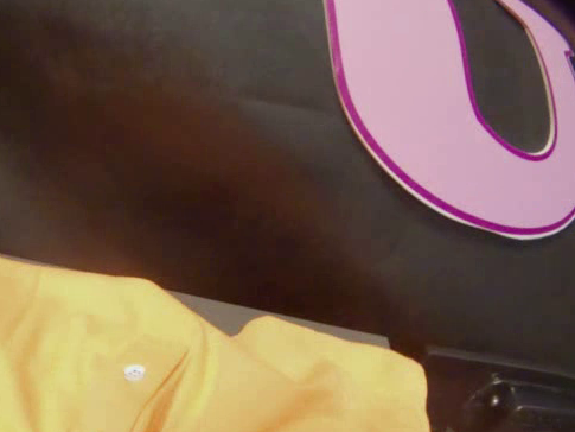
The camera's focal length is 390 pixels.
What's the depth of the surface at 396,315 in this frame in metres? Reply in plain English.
0.287 m or so.
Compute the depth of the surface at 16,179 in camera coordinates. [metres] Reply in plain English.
The surface at 16,179 sits about 0.233 m away.
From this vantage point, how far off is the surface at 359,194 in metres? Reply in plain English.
It's 0.247 m away.
